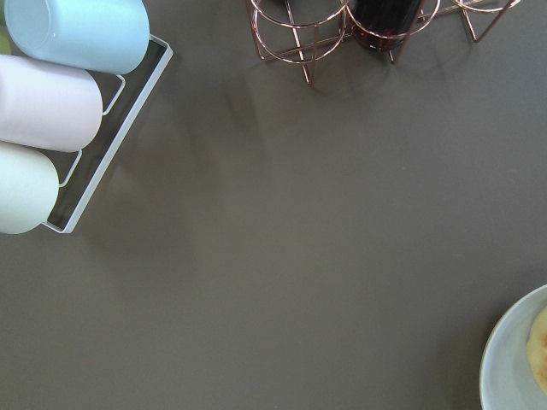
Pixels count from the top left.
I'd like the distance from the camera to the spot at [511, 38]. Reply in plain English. The distance from the camera to the spot at [511, 38] comes out to 41.3 centimetres.
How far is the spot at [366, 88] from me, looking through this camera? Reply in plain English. In camera coordinates, the spot at [366, 88] has a depth of 41.7 centimetres.
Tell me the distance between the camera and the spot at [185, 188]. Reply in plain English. The photo places the spot at [185, 188] at a depth of 41.8 centimetres.
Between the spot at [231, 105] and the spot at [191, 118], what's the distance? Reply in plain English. The spot at [191, 118] lies at a distance from the spot at [231, 105] of about 4.4 centimetres.
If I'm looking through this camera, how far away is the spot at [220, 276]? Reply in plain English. The spot at [220, 276] is at a depth of 40.5 centimetres.
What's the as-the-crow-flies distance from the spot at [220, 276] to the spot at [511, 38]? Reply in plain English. The Euclidean distance from the spot at [220, 276] to the spot at [511, 38] measures 39.0 centimetres.
